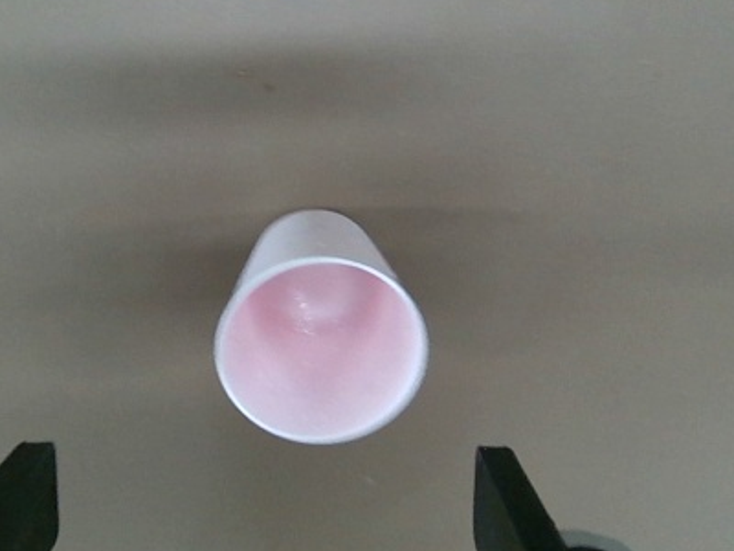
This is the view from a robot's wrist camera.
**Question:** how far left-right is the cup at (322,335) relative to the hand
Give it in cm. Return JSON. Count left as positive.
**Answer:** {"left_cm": -1.4}

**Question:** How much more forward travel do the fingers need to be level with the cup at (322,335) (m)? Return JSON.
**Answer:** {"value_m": 0.162}

